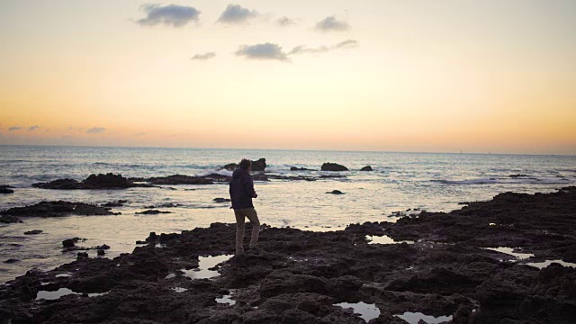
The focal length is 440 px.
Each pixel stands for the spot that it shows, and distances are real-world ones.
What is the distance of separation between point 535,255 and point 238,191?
7.04 meters

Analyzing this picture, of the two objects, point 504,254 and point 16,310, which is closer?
point 16,310

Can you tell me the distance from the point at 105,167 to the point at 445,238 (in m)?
59.8

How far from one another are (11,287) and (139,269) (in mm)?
2157

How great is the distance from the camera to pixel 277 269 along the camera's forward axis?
8664 millimetres

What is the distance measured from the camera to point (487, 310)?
239 inches

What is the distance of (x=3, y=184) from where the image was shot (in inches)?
1382

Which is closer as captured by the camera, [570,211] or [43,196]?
[570,211]

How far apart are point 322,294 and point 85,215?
1469 cm

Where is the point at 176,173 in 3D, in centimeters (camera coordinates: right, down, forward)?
(-1476, 149, 5850)

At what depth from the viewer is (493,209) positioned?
18.2 meters

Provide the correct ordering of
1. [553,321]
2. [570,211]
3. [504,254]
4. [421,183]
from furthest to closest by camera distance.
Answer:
[421,183] → [570,211] → [504,254] → [553,321]

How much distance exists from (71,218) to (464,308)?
53.1ft

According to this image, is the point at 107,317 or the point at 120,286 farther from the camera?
the point at 120,286

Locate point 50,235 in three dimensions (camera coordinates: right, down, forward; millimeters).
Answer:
(-7398, 2288, 13742)

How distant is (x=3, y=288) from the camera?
7.76 meters

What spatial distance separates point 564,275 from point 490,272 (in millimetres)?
1784

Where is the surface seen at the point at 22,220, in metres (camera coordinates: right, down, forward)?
(-9.98, 2.22, 16.58)

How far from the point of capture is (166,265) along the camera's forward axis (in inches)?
365

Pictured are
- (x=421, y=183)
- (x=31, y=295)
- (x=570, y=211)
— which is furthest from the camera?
(x=421, y=183)

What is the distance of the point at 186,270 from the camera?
9234 mm

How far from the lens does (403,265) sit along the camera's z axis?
30.4 ft

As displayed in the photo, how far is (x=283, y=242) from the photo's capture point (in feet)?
36.6
